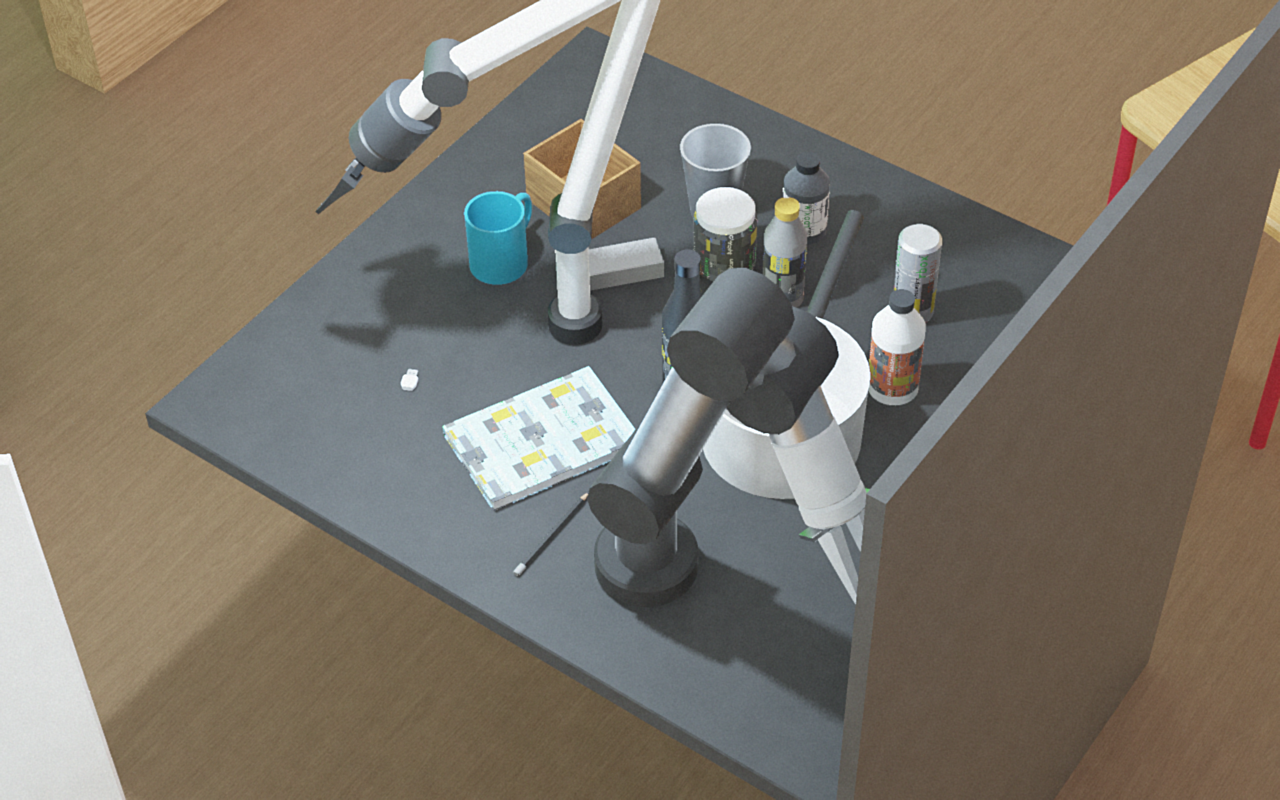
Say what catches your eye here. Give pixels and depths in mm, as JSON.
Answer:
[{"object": "mug", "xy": [498, 236], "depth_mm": 2877}, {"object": "can", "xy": [919, 266], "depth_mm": 2799}]

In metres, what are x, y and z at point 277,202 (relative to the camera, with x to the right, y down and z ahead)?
(-0.664, -0.362, 4.163)

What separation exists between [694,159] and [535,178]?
0.693ft

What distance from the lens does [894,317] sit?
2705mm

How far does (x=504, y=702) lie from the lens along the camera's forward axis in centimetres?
342.3

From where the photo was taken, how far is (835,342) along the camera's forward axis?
233.9 centimetres

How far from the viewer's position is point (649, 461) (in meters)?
2.422

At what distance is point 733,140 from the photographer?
2.978 meters

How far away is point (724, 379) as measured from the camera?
223.5cm

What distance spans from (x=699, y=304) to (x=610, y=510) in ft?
1.116

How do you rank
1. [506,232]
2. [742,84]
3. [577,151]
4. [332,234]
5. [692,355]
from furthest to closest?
[742,84], [332,234], [506,232], [577,151], [692,355]

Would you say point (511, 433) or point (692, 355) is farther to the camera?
point (511, 433)

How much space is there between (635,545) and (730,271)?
1.354ft

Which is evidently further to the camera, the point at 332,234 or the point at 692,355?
the point at 332,234

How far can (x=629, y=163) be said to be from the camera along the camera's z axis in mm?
2987

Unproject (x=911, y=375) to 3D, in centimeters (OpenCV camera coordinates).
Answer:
(33.0, -3.0, 276.0)

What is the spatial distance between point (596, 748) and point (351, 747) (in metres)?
0.364

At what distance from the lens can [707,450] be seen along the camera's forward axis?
272.4cm
